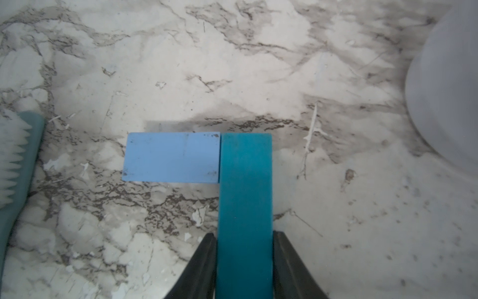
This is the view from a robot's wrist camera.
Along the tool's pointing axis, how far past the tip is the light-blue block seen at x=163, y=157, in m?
About 0.025 meters.
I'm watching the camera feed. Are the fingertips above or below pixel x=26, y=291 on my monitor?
Above.
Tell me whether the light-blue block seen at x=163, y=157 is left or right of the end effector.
Left.
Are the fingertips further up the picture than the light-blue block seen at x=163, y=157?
No.
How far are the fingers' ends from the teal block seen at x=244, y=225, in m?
About 0.022 meters.
